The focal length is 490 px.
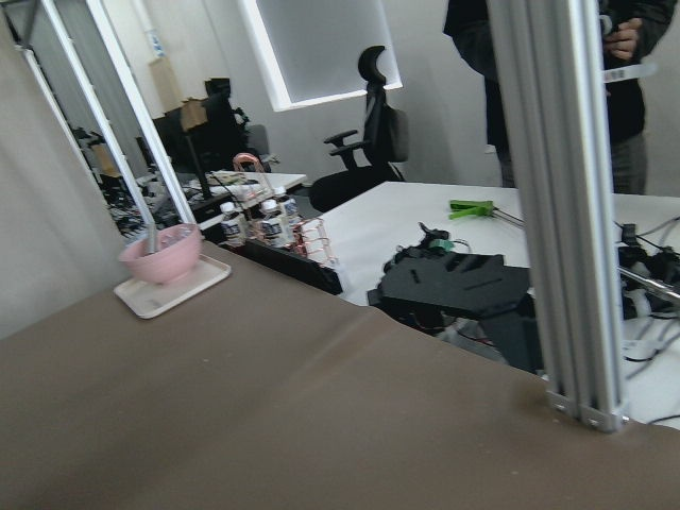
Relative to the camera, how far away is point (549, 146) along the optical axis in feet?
1.20

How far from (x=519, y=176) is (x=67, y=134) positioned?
180.3 cm

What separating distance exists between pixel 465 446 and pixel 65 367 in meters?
0.81

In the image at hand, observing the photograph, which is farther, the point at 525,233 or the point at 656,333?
the point at 656,333

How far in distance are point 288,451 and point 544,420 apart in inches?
10.89

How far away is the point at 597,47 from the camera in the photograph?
0.33 meters

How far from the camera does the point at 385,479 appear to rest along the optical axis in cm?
47.9

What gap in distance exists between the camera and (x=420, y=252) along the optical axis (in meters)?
0.93

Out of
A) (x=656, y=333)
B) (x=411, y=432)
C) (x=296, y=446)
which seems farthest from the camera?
(x=656, y=333)

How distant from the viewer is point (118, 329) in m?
1.04

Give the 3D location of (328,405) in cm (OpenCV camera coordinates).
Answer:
(-1.5, 18.7, 60.5)

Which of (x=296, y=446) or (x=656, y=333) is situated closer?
(x=296, y=446)

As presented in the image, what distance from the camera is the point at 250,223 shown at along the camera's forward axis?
130.0 centimetres

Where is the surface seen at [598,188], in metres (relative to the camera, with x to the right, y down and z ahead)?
(0.187, -0.047, 0.357)

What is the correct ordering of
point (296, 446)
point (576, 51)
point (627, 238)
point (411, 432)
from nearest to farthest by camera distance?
1. point (576, 51)
2. point (411, 432)
3. point (296, 446)
4. point (627, 238)

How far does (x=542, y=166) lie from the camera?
0.38 meters

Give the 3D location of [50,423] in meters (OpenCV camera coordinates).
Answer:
(-0.462, 0.270, 0.778)

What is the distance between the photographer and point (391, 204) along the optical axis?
154.4 centimetres

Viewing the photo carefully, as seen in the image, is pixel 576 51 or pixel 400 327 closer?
pixel 576 51

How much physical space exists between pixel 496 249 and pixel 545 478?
2.271 ft

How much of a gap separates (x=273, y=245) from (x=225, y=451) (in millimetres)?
630

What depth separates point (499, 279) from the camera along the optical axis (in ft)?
2.33

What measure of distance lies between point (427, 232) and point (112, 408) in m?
0.66
